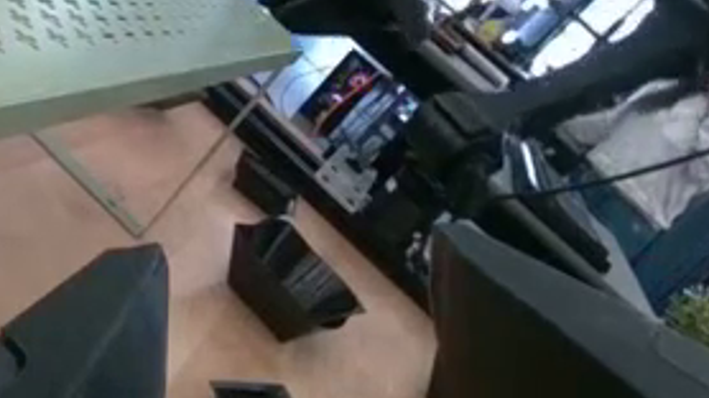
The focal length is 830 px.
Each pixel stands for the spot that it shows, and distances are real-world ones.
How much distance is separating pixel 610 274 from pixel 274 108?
0.374 metres

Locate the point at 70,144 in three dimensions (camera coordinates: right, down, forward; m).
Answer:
(-0.183, -0.034, 0.509)

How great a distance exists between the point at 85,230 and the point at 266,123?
0.400m

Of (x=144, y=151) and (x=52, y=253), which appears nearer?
(x=52, y=253)

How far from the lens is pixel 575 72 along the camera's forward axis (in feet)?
2.567

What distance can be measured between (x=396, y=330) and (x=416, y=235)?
13.2cm

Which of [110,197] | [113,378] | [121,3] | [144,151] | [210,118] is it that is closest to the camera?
[113,378]

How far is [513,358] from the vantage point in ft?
0.289

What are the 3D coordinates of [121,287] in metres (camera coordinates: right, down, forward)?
(-0.024, 0.009, 0.085)

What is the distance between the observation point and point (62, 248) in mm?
419

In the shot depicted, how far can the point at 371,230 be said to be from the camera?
784 mm

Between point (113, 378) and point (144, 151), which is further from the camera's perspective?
point (144, 151)

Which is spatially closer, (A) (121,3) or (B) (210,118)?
(A) (121,3)

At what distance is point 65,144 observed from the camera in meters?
0.506

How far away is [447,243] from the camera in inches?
4.11

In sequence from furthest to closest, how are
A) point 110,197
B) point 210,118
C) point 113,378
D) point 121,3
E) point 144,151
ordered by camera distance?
point 210,118
point 144,151
point 110,197
point 121,3
point 113,378

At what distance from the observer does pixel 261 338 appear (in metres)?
0.511

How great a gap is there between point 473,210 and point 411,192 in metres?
0.056

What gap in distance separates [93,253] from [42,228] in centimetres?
3.2

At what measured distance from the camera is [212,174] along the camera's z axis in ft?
2.134

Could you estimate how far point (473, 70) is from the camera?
83.0 cm

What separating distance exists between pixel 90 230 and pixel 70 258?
36mm

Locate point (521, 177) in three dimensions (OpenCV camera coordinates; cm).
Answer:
(15.1, -2.2, 80.9)
